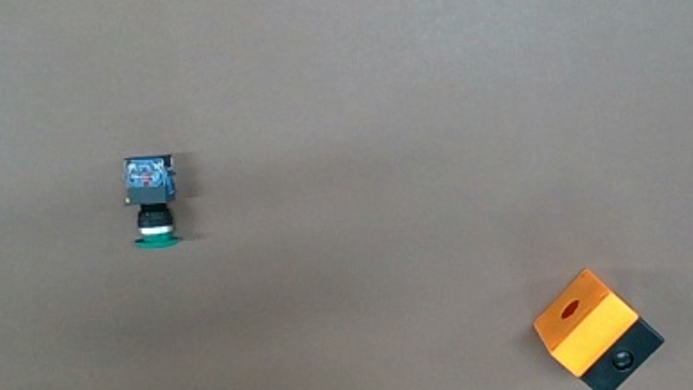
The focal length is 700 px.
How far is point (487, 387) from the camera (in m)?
0.66
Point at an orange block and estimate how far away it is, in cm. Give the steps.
Pixel: (587, 319)
Edge pixels: (552, 354), (613, 293)
Size in the image = sqrt((613 - 552)^2 + (354 - 293)^2) = 86 px
Real size: about 7.0 cm
Distance from the camera = focal length * real size / size in the image = 700 * 7.0 / 86 = 57.0 cm
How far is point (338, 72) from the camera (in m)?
0.58
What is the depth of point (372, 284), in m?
0.63
